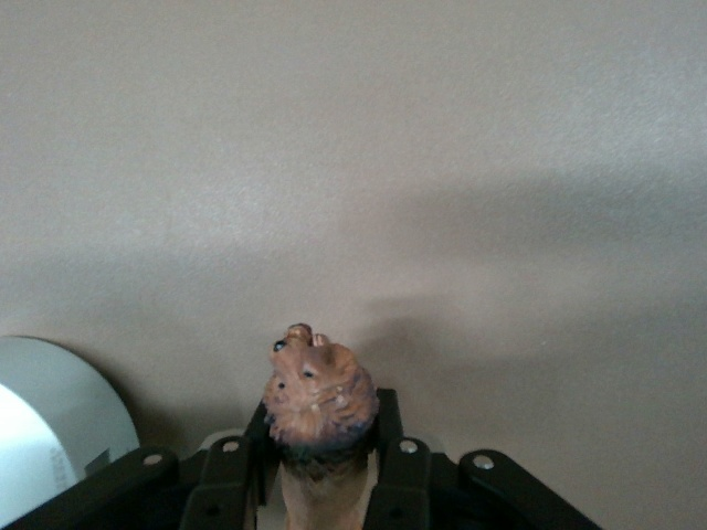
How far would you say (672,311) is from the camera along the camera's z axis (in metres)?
0.17

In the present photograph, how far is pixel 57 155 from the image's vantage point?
189 millimetres

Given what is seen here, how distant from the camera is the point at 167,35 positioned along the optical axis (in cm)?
17.6

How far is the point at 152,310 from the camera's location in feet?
0.63

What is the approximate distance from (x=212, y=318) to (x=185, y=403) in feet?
0.14

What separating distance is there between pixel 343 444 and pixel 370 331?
0.231 feet

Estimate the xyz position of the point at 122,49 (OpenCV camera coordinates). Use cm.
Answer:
(-9.9, -9.3, 17.9)

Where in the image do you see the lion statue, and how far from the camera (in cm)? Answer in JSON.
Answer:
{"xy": [317, 389], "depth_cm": 11.4}

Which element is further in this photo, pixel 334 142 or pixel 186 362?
pixel 186 362

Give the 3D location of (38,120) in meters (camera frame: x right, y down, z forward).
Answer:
(-0.141, -0.066, 0.188)

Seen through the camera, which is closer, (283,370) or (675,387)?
(283,370)

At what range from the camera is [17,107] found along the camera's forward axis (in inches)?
7.43

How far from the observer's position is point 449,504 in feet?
0.35

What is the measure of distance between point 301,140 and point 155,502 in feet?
0.44

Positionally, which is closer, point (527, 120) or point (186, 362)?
point (527, 120)

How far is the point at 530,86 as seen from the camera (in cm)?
16.1

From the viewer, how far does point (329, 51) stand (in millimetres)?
169

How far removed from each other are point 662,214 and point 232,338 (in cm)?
18.1
